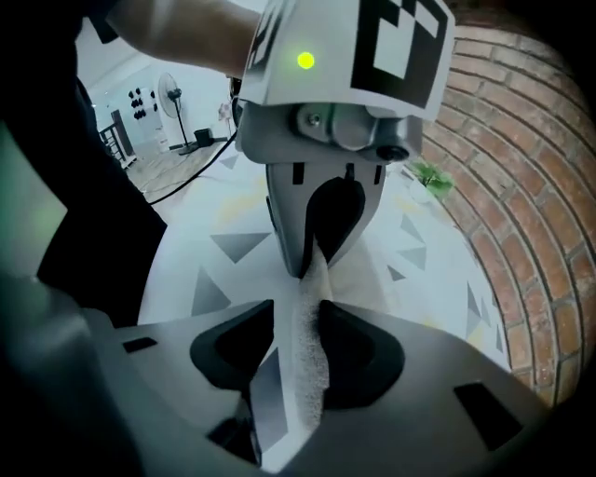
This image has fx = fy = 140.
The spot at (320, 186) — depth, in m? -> 0.102
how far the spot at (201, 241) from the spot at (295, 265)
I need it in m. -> 0.130
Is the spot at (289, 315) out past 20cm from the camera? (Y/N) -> N
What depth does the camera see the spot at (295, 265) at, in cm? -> 12.4
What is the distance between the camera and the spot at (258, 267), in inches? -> 5.9
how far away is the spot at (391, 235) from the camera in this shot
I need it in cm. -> 20.4
